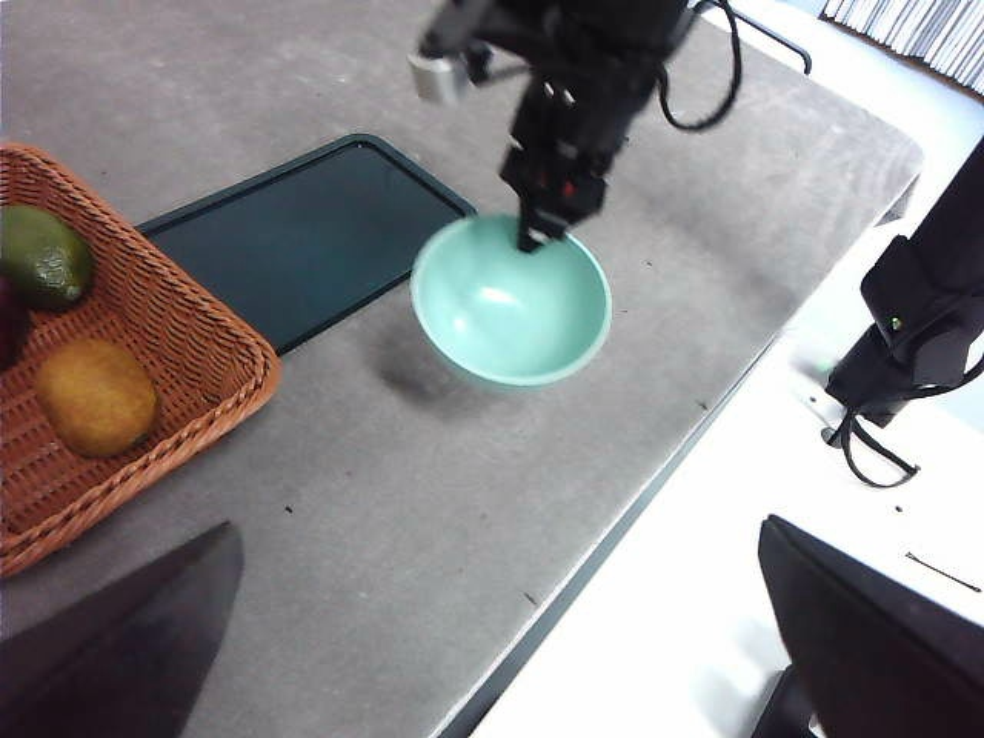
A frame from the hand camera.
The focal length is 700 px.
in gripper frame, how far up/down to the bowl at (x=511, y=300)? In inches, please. The up/down offset of the bowl at (x=511, y=300) from the tool axis, in the gripper frame, is 2.3 in down.
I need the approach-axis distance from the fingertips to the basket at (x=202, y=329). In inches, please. About 12.3 in along the axis.
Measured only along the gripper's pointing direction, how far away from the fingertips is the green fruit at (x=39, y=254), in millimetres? Around 331 mm to go.
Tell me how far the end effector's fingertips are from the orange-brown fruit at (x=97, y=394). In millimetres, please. Around 354 mm to the orange-brown fruit at (x=97, y=394).
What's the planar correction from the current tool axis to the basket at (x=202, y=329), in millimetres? To line the gripper up with the basket at (x=202, y=329) in its own frame, it should move 189 mm to the left and 59 mm down.
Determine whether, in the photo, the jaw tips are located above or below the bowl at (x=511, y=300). In the photo, the jaw tips are below the bowl at (x=511, y=300).
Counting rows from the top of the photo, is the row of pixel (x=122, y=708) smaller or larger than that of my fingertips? The row number is larger for pixel (x=122, y=708).
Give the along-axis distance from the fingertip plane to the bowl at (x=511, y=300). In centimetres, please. The bowl at (x=511, y=300): 38.1 cm.
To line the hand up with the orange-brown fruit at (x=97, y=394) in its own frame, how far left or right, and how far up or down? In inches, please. Shift 9.0 in to the left and 3.1 in down.
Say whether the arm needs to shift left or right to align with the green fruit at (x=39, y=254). Easy: left.
